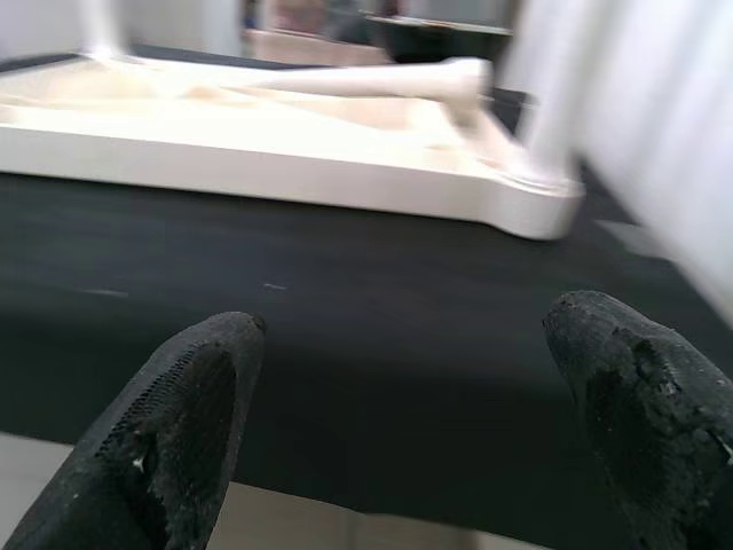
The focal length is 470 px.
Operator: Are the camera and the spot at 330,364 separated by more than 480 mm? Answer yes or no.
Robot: No
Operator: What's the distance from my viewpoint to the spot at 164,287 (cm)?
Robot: 26.2 cm
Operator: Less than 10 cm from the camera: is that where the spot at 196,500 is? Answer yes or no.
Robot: Yes
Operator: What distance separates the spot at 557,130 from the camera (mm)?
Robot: 321 mm
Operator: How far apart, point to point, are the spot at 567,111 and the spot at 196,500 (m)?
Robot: 0.324 m
